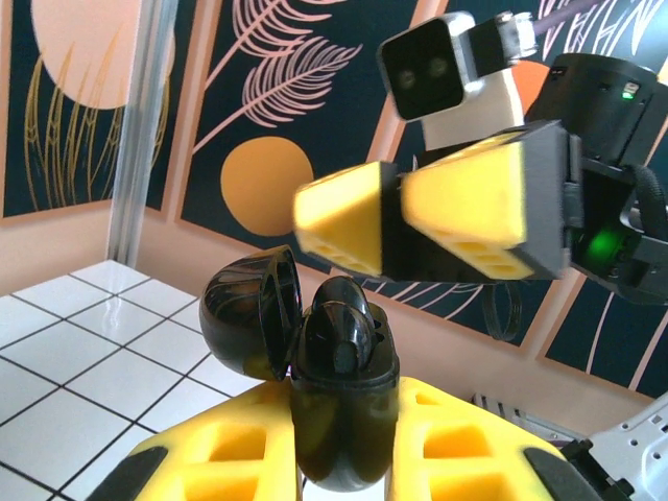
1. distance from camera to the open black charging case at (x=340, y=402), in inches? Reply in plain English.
The camera is separated from the open black charging case at (x=340, y=402) by 2.7 in.
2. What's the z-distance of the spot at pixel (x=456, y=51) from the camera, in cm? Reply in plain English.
Along the camera's viewing axis, the spot at pixel (x=456, y=51) is 19.2 cm out.
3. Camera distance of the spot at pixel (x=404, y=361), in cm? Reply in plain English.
The spot at pixel (x=404, y=361) lies at roughly 75.3 cm from the camera.
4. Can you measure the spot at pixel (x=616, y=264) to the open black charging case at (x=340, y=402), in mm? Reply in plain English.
The Euclidean distance from the spot at pixel (x=616, y=264) to the open black charging case at (x=340, y=402) measures 248 mm.
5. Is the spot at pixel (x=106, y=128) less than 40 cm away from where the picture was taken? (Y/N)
N
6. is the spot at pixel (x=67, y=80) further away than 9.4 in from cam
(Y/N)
Y
